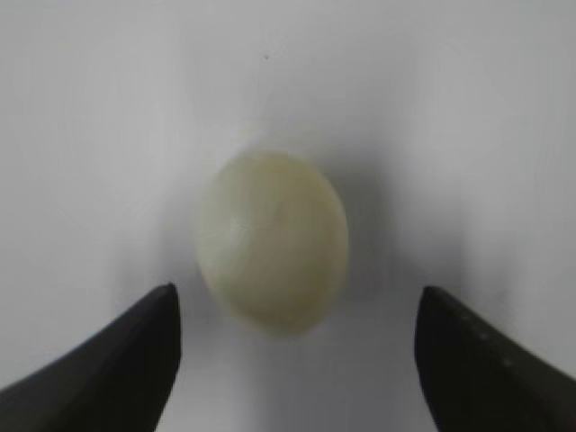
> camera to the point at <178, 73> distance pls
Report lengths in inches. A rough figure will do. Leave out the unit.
6
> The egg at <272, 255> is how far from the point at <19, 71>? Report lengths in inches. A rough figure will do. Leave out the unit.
4
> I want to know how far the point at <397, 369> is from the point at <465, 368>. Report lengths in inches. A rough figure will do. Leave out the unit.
3
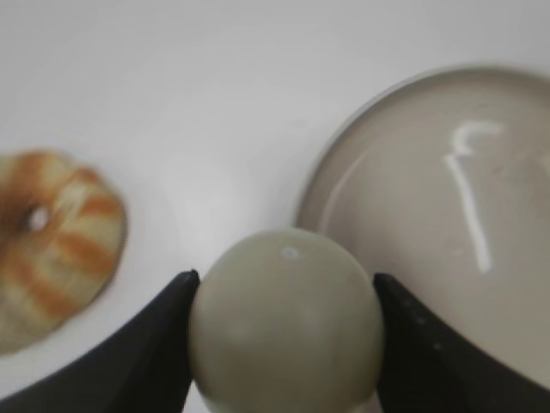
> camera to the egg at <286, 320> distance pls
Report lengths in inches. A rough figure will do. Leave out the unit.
4
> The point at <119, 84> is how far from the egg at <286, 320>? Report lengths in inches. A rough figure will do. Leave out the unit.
8
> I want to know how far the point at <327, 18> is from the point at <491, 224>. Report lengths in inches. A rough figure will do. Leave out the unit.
6
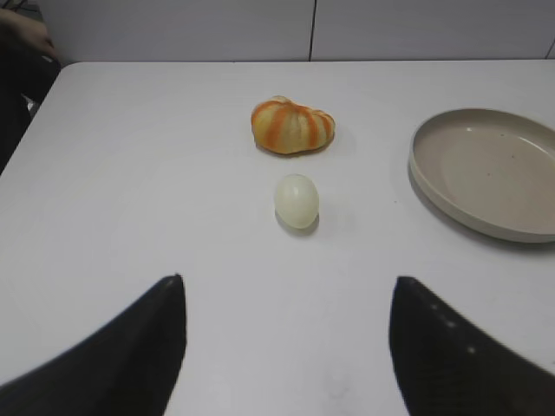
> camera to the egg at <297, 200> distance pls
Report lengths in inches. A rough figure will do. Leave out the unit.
17
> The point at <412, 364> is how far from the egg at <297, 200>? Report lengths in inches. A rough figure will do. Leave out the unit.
13
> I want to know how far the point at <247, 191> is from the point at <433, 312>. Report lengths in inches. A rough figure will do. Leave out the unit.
16
